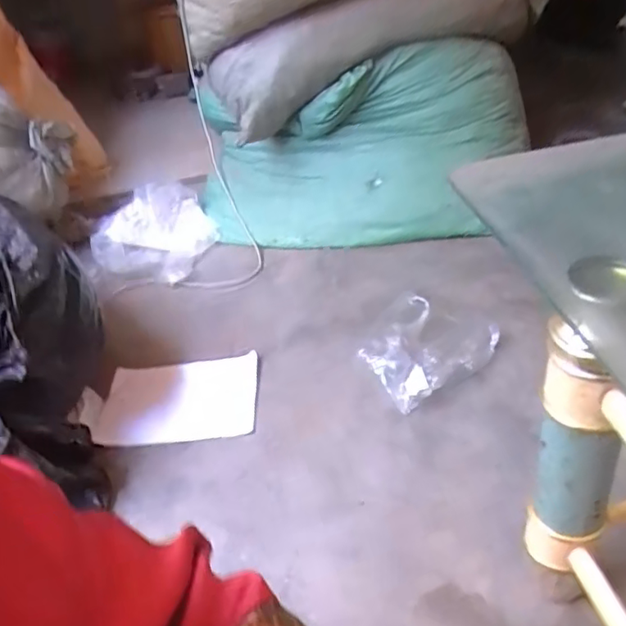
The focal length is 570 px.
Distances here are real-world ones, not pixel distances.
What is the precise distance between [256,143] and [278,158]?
9.5 centimetres

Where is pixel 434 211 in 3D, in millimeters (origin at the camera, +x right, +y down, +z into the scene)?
(292, -243, 1361)

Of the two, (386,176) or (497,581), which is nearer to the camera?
(497,581)

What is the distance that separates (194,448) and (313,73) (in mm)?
865

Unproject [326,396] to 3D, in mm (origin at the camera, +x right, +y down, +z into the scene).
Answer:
(24, 148, 1000)

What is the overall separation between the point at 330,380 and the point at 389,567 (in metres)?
0.36

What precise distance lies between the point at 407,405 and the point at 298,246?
24.20 inches

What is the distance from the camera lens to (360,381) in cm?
101.1

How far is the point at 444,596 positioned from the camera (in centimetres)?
71.7

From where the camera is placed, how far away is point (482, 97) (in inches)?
52.08

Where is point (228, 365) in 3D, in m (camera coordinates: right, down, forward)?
(-0.166, 0.104, 1.112)

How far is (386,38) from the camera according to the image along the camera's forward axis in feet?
4.12

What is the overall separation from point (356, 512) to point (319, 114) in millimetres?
950

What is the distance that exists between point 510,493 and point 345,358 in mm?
387

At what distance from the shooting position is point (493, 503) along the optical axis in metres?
0.80

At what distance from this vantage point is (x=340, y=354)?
3.578 ft

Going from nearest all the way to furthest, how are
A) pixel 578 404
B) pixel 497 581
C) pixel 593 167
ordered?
1. pixel 578 404
2. pixel 593 167
3. pixel 497 581

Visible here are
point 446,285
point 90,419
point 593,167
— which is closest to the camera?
point 593,167

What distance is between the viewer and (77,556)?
19.3 centimetres

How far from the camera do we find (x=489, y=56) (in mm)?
1340

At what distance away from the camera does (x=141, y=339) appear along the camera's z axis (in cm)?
113.6

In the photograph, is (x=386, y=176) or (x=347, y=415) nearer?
(x=347, y=415)
